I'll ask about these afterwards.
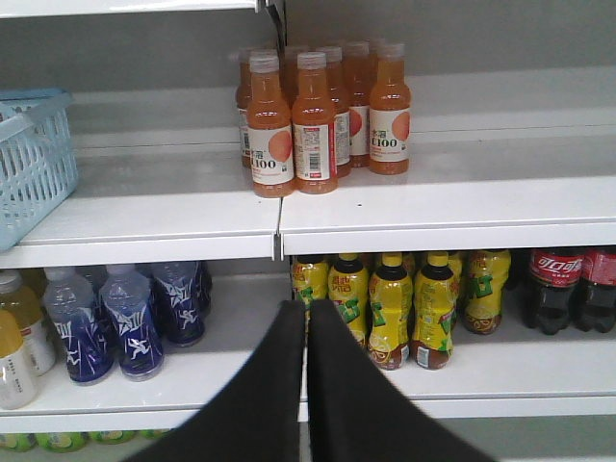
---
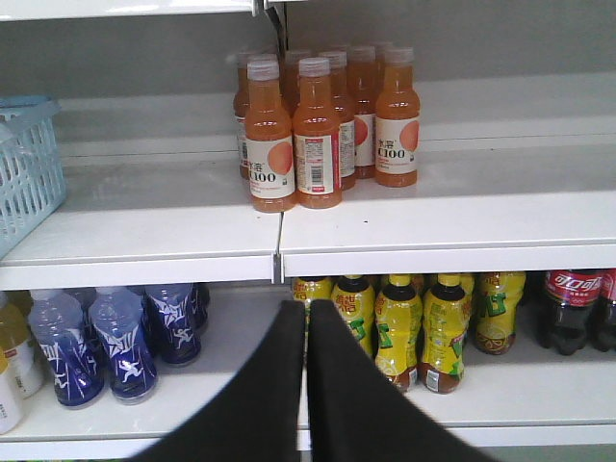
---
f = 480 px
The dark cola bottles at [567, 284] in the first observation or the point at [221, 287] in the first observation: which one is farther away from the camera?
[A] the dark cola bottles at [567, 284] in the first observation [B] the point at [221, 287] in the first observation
B
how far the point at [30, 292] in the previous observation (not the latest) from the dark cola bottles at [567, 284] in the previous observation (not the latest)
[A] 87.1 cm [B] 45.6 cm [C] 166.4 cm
A
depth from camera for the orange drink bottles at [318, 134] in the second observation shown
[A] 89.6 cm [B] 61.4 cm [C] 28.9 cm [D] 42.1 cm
B
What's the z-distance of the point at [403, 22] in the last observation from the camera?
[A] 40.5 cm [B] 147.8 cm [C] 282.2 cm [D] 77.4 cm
D
